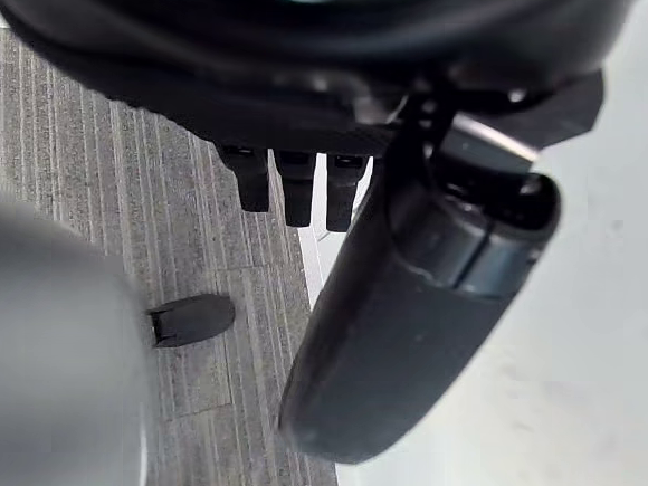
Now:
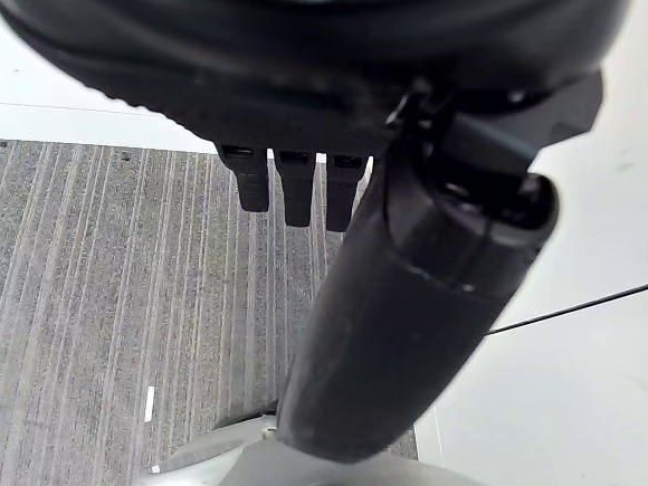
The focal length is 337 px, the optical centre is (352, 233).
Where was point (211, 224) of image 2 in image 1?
[61, 118]
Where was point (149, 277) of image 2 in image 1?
out of view
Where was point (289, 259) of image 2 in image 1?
[166, 159]
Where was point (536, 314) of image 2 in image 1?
hidden
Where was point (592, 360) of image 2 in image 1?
hidden
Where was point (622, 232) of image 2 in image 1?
hidden
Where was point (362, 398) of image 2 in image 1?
on the gripper
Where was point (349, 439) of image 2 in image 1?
on the gripper
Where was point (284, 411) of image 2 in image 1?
on the gripper
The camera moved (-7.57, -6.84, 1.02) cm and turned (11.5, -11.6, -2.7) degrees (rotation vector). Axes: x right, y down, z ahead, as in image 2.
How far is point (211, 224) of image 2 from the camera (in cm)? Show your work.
Match in image 1: (61, 118)
Lens distortion: small
With the camera's turn undone = (61, 118) rotated by (-11.5, 11.6, 2.7) degrees = (176, 190)
Disparity in x = 176 − 211 = -35 px
Pixels from centre = 176 − 352 = -176 px
Depth = (focal length × move right − pixels from centre × move ahead) ÷ disparity = (337 × (-7.57) − (-176) × 1.02) ÷ (-35) = (-2551.09 − (-179.52)) ÷ (-35) = -2371.57 ÷ (-35) = 67.8 cm
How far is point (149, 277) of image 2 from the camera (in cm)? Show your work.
Match in image 1: out of view, so can't triangulate
Estimated depth ≈ 60.3 cm
